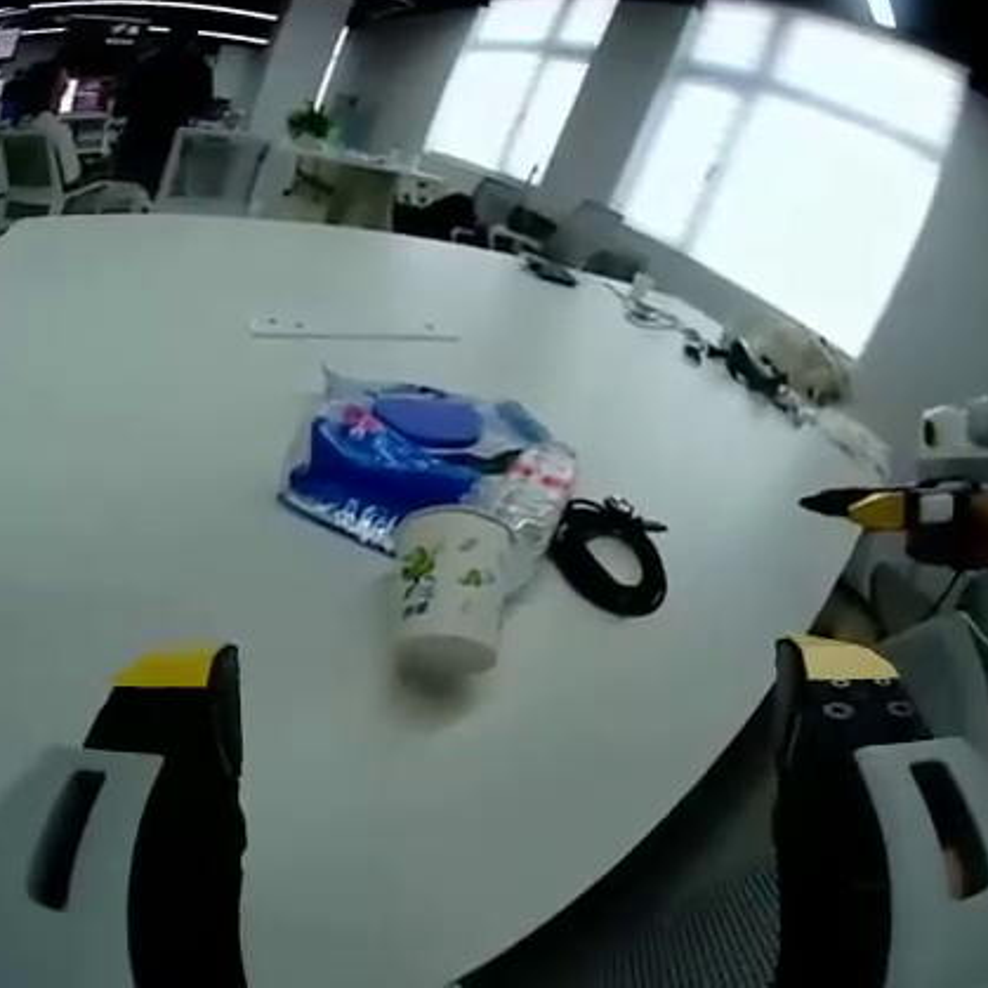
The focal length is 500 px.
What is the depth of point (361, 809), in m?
0.181
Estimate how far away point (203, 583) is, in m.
0.250
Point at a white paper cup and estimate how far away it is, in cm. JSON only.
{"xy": [451, 545], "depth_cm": 26.8}
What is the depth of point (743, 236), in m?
2.258
